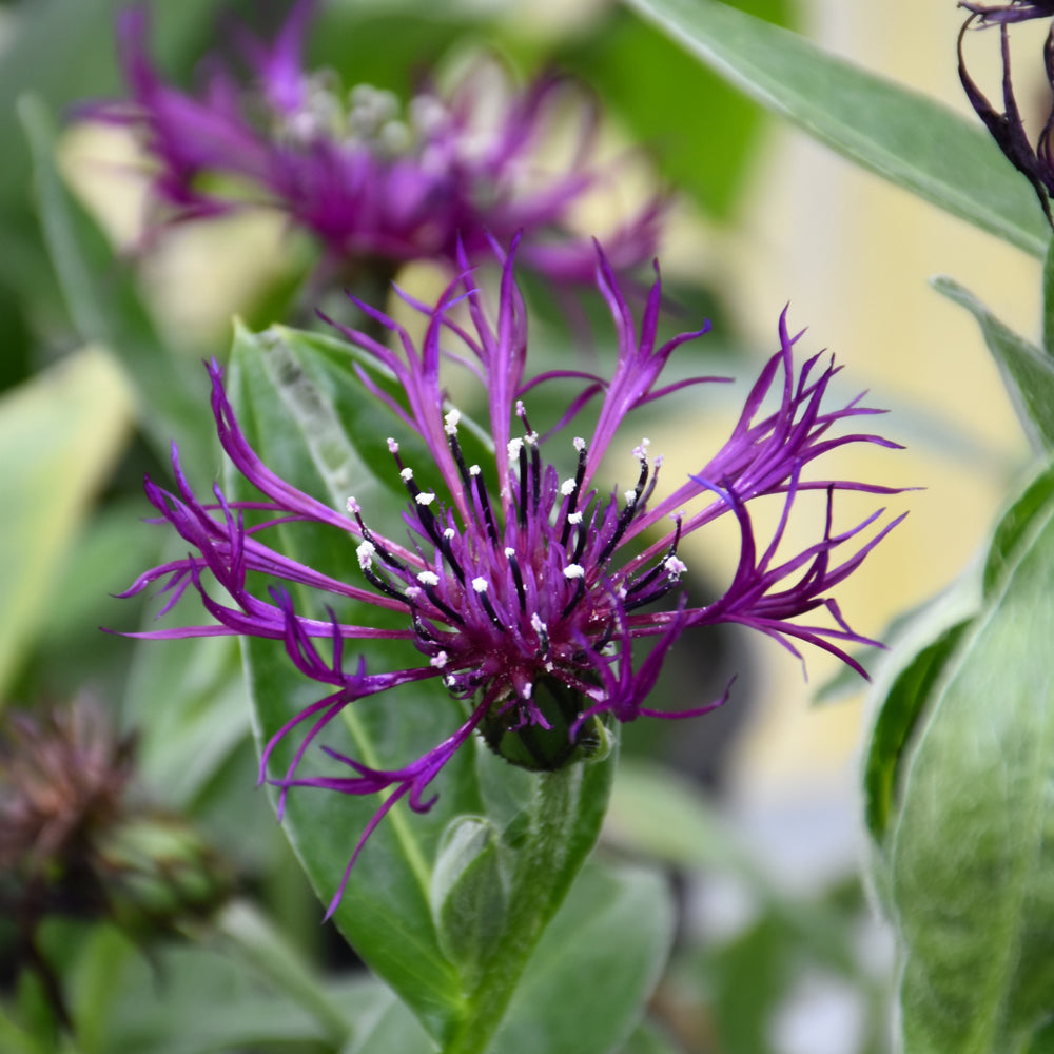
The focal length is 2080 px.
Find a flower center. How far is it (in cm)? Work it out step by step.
Location: (519, 590)
Edge pixels: (455, 413), (566, 758)
Apparent span = sqrt((566 - 455)^2 + (758 - 413)^2) = 362 px
Actual span: about 2.5 cm
Depth = focal length * actual span / apparent span = 2080 * 2.5 / 362 = 14.4 cm
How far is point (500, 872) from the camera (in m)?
0.14
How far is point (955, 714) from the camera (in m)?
0.13
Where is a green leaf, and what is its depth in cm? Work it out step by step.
Location: (364, 725)
Edge pixels: (269, 335), (437, 1036)
Apparent span = sqrt((437 - 269)^2 + (1036 - 335)^2) = 721 px
Actual span: about 5.4 cm
Depth = focal length * actual span / apparent span = 2080 * 5.4 / 721 = 15.6 cm
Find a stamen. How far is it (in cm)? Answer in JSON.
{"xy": [574, 490], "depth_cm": 15.5}
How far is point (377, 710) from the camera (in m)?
0.16
